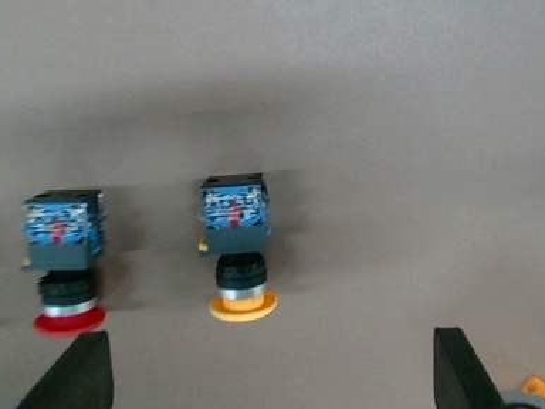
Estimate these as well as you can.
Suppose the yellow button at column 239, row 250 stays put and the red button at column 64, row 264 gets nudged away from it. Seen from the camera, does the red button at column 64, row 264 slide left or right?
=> left
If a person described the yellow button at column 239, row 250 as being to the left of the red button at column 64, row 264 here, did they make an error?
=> yes
